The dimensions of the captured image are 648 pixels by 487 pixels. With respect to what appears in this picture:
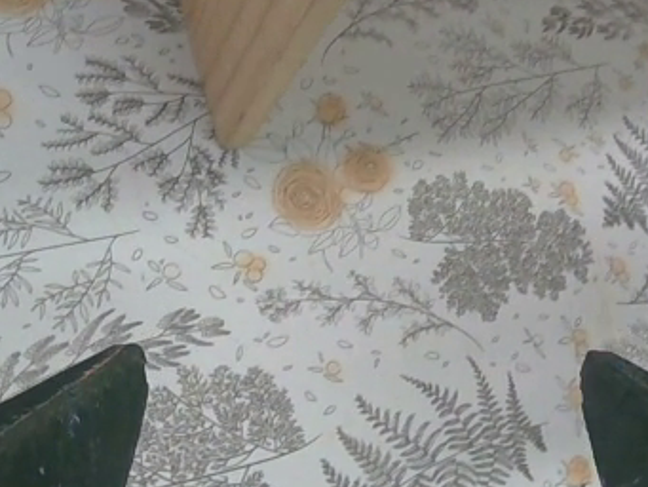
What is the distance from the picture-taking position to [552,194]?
46.9cm

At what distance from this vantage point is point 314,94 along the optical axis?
1.394 feet

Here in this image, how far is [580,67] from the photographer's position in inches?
20.11

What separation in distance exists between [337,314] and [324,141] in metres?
0.10

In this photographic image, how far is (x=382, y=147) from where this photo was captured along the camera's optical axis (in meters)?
0.43

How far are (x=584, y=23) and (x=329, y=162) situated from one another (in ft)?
0.79

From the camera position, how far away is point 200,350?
36.1cm

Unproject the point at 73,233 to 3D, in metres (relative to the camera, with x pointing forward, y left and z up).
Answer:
(0.355, 0.117, 0.005)

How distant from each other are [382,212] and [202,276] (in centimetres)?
11.0

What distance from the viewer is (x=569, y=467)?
0.42 metres

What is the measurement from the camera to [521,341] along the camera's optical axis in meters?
0.43

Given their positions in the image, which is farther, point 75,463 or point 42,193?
point 42,193

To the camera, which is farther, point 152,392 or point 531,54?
point 531,54

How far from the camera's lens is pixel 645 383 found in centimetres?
11.6

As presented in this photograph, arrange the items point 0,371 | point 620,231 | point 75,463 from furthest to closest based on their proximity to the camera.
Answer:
point 620,231, point 0,371, point 75,463

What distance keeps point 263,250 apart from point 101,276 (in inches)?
3.17

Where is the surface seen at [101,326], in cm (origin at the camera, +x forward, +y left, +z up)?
(34.8, 10.2, -3.8)

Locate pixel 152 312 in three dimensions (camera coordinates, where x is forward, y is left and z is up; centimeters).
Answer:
(35.8, 8.1, -3.3)

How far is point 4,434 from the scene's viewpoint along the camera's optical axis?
9.7 centimetres

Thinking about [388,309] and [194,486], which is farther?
[388,309]

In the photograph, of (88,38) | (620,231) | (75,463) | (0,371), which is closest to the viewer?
(75,463)

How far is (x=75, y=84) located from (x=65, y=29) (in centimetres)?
3.0

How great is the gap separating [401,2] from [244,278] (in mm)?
209
